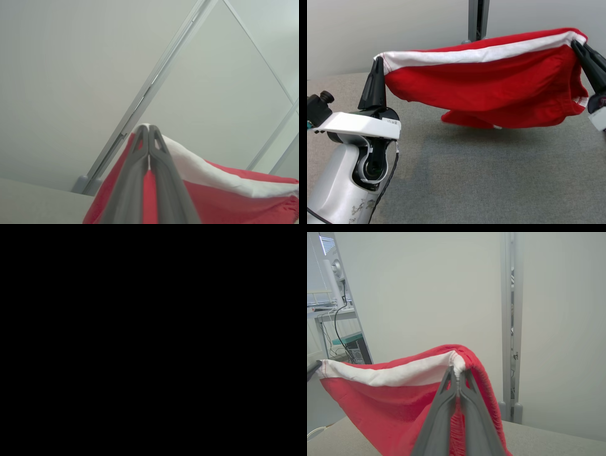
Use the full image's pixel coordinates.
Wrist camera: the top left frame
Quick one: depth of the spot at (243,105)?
About 904 mm.

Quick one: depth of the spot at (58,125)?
About 598 mm.

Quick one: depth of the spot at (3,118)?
About 527 mm.

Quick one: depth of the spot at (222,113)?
About 871 mm.

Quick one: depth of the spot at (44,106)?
About 564 mm.

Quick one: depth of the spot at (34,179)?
About 620 mm.

